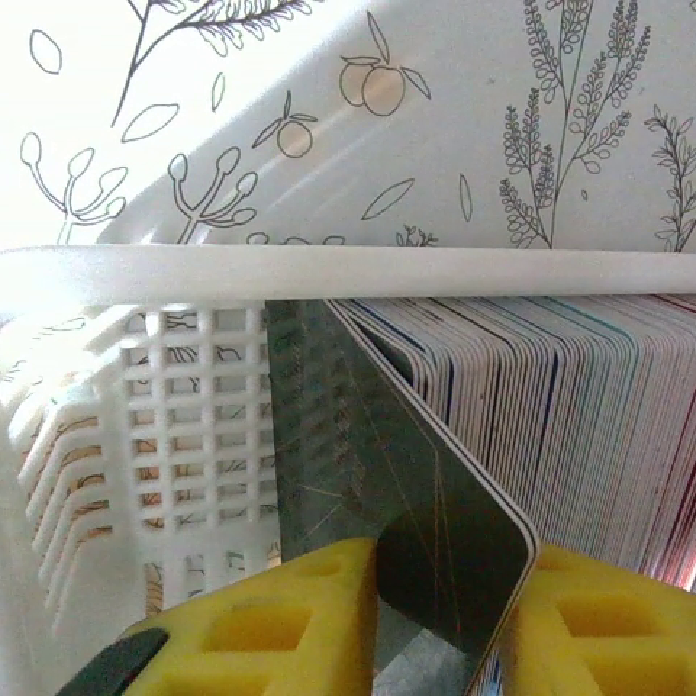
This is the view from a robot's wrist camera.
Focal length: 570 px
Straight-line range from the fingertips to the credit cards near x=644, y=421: 4.3 centimeters.
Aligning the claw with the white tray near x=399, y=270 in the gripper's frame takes 0.6 centimeters left and 4.6 centimeters up.
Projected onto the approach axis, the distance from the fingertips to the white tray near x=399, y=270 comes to 1.4 centimeters.
